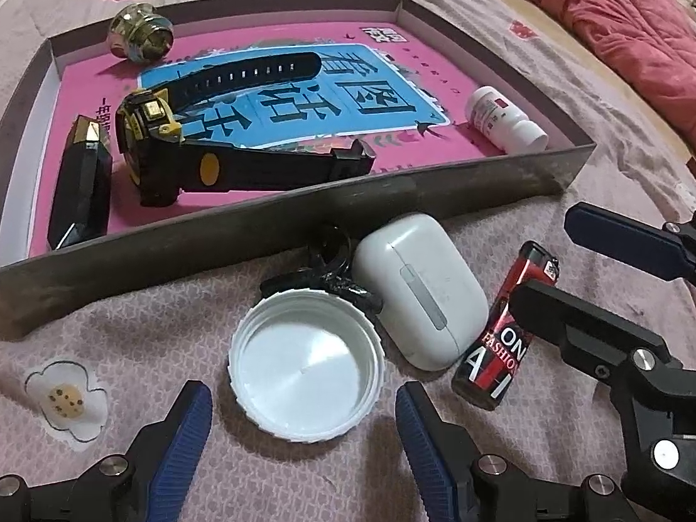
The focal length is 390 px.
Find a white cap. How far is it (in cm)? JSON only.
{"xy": [304, 370], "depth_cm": 12.7}
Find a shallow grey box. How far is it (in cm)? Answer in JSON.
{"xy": [251, 228], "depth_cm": 12.4}
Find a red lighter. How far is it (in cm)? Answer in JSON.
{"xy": [505, 338], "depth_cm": 14.4}
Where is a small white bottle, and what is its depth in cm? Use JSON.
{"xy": [502, 119], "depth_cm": 17.6}
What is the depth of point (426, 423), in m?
0.095
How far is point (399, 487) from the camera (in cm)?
11.3
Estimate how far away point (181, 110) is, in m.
0.175
